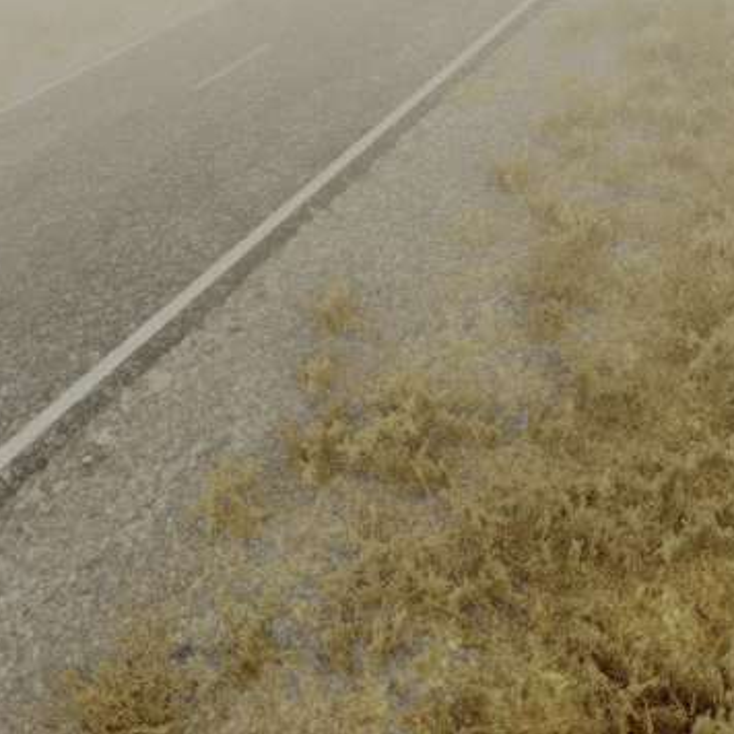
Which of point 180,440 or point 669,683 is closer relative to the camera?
point 669,683

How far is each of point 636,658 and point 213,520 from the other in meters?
2.48

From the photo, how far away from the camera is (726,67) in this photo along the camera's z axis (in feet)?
23.6

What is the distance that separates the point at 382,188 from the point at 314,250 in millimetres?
1225

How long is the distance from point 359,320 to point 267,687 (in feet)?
8.78

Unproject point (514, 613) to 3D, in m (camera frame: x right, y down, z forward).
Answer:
(0.87, 1.39, 3.97)

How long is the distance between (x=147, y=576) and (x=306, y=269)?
309 cm

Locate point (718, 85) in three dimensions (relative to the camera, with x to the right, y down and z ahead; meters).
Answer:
(4.02, -3.21, 6.85)

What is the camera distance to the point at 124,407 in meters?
5.71

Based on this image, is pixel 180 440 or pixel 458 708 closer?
pixel 458 708

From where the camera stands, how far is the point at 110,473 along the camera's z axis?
17.3 ft

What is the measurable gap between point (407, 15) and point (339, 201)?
541 centimetres

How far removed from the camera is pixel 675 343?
16.1ft

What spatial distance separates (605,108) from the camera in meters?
7.01

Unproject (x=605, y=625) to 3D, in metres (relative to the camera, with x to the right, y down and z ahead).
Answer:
(1.28, 1.36, 3.64)

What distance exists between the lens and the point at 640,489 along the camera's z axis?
4.23 metres

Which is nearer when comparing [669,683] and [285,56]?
[669,683]

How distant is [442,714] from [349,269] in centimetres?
395

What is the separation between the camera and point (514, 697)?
147 inches

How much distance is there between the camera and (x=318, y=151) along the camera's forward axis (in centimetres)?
784

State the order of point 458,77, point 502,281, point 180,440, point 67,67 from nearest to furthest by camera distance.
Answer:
point 180,440 → point 502,281 → point 458,77 → point 67,67

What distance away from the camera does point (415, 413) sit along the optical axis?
4721 mm

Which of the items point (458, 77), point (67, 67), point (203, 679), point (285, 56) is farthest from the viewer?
point (67, 67)
